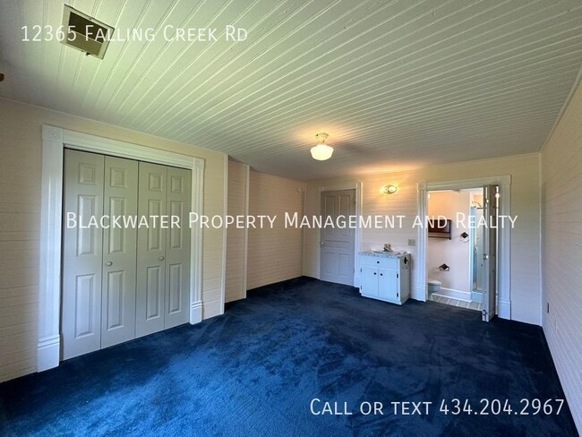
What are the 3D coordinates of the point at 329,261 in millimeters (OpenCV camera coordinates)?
(910, 994, 5746)

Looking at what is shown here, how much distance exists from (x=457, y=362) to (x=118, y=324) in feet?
12.1

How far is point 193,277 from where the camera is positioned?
3400mm

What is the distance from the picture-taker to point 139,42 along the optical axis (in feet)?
4.76

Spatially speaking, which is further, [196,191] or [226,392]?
[196,191]

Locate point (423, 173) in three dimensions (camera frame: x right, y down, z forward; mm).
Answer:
(2389, -812, 4418)

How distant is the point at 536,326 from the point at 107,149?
581 centimetres

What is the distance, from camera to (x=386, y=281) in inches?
172

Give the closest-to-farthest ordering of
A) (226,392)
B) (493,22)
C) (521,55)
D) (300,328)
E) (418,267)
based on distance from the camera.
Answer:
(493,22) < (521,55) < (226,392) < (300,328) < (418,267)

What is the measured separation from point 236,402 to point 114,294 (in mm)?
1842

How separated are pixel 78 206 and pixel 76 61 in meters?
1.48

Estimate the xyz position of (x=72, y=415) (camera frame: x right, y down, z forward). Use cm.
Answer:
(-159, 143, 179)

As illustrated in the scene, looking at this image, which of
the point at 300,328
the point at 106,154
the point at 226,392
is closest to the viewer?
the point at 226,392

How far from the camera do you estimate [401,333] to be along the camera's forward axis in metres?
3.15

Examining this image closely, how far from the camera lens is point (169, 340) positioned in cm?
289

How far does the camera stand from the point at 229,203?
4320 millimetres

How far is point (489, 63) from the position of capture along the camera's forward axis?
154 centimetres

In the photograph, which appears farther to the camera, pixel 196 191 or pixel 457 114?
pixel 196 191

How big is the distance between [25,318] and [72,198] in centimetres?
116

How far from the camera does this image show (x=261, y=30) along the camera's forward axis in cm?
134

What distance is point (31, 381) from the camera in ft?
7.00

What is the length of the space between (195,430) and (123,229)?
7.05 feet

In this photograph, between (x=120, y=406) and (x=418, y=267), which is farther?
(x=418, y=267)
